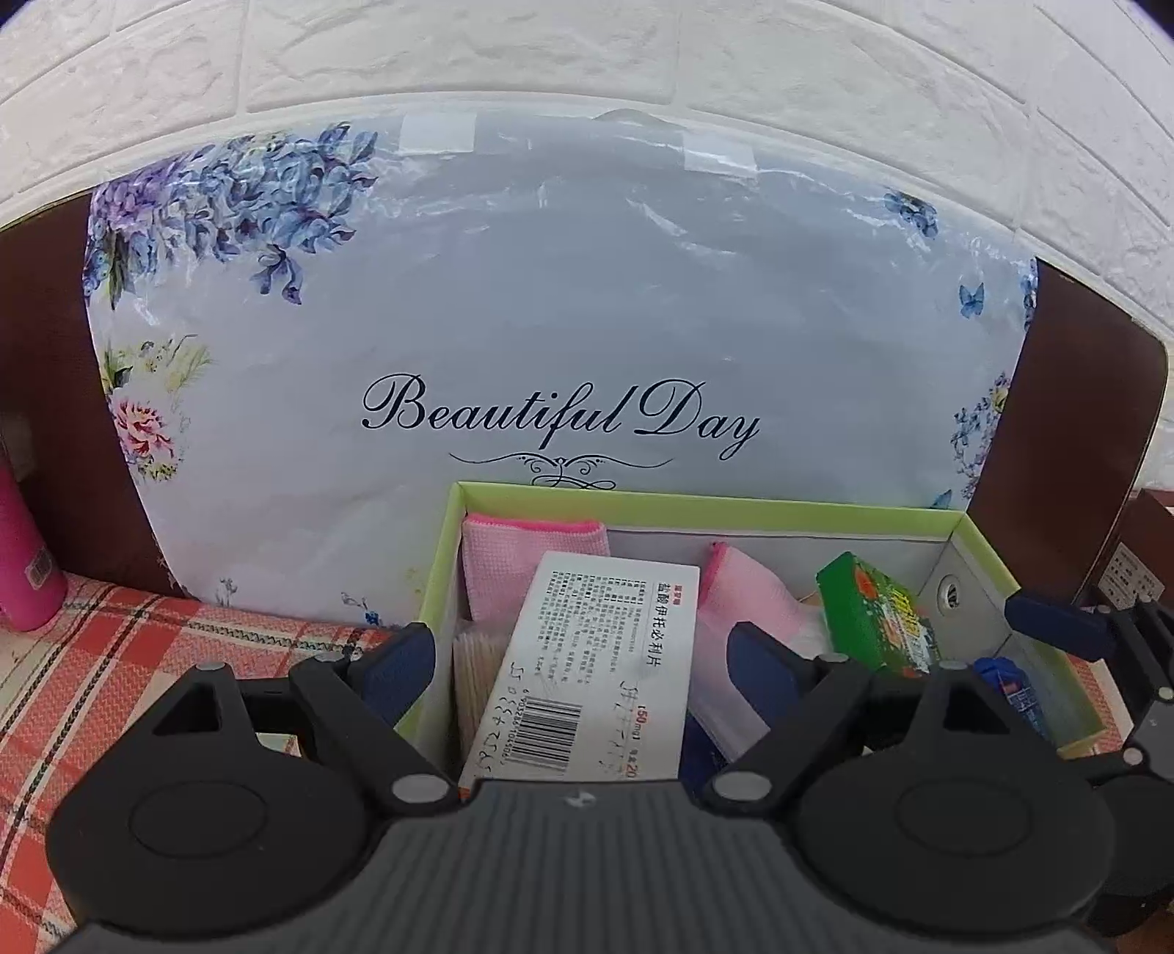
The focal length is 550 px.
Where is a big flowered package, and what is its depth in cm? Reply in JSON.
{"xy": [550, 308], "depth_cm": 20.5}
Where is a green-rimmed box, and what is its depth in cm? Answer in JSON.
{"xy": [704, 514], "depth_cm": 25.2}
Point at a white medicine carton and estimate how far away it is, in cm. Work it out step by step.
Pixel: (593, 660)
Edges: (499, 668), (688, 689)
Span in pixels = √((688 - 499)² + (689 - 668)²) = 190 px
Physical span ≈ 6.6 cm
Depth = focal length · physical span / span in pixels = 550 · 6.6 / 190 = 19.1 cm
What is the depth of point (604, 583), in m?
0.22
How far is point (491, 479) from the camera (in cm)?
24.6
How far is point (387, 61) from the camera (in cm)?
16.4
